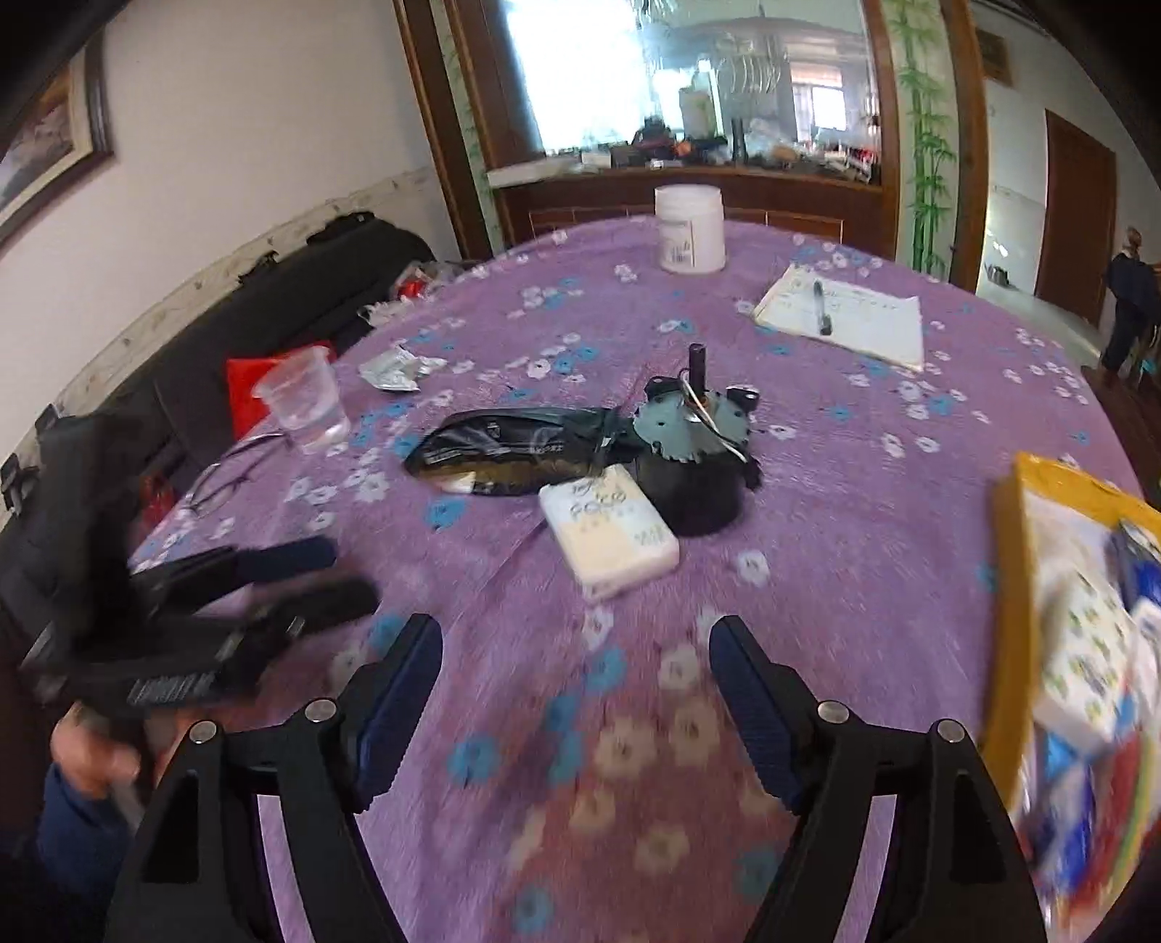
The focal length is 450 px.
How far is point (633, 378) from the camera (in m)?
0.33
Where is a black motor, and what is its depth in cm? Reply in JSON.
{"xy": [696, 457], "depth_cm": 18.7}
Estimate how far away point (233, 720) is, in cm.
17.5
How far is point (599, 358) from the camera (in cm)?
36.3
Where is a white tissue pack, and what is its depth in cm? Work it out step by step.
Location: (609, 537)
Opposite edges: (561, 550), (654, 507)
Size in pixels = sqrt((654 - 561)^2 + (550 - 507)^2) = 102 px
Real size: about 4.8 cm
Distance = focal length * real size / size in pixels = 450 * 4.8 / 102 = 21.2 cm
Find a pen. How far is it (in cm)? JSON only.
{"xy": [821, 315], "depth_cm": 36.4}
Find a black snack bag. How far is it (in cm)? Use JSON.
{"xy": [508, 450], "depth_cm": 25.6}
